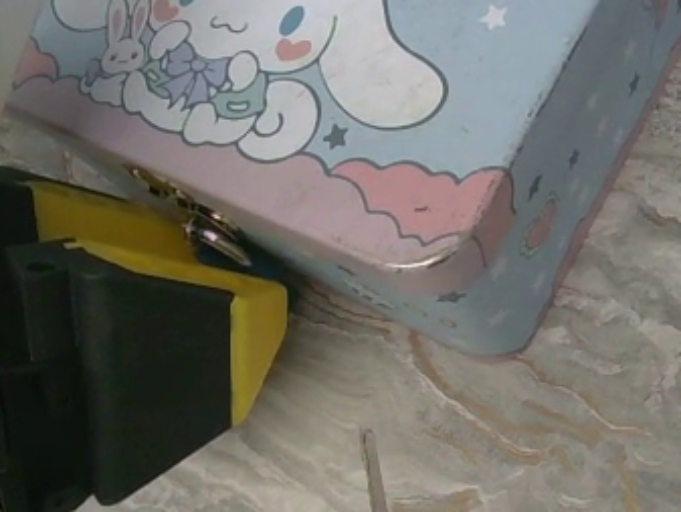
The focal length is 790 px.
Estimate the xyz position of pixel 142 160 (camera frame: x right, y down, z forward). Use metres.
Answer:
(-0.046, -0.022, 0.191)

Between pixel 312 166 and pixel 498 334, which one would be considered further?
pixel 498 334

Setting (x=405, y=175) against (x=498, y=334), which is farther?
(x=498, y=334)

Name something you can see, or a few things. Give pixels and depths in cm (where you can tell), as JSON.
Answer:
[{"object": "padlock", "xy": [221, 237], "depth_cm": 20.4}, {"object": "key", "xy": [382, 508]}]

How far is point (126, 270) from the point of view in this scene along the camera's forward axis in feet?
0.539

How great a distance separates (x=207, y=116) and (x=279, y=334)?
5.7cm

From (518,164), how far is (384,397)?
92 millimetres

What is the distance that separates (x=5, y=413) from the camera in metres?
0.156

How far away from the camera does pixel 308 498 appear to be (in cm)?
22.0

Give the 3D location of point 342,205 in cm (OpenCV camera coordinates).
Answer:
(0.1, -1.0, 16.4)

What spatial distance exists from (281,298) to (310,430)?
0.152 feet

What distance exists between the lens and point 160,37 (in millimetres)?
203

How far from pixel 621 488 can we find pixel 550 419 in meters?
0.025

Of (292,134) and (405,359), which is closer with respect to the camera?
(292,134)

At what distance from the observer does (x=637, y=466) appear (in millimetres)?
188

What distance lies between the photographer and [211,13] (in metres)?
0.200

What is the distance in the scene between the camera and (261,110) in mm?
182

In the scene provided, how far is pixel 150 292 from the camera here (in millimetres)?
164
